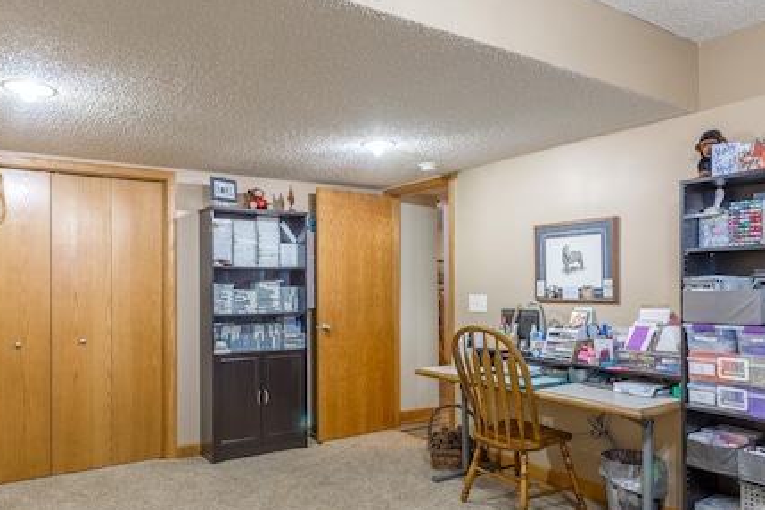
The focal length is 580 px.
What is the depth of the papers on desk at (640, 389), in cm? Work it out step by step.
Opposite edges: (613, 385), (669, 393)
Physical size ≈ 28.2 cm
Size in the image = √((669 - 613)² + (393 - 385)²) = 57 px
Distance = focal length · physical size / size in the image = 580 · 28.2 / 57 = 286.9 cm
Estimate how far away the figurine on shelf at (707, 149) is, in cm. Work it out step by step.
Opposite edges: (719, 130), (698, 176)
Physical size ≈ 23.4 cm
Size in the image = √((719 - 698)² + (176 - 130)²) = 51 px
Distance = focal length · physical size / size in the image = 580 · 23.4 / 51 = 266.1 cm
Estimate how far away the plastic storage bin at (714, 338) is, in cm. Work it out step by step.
Opposite edges: (686, 338), (737, 340)
Physical size ≈ 22.6 cm
Size in the image = √((737 - 686)² + (340 - 338)²) = 51 px
Distance = focal length · physical size / size in the image = 580 · 22.6 / 51 = 257.0 cm
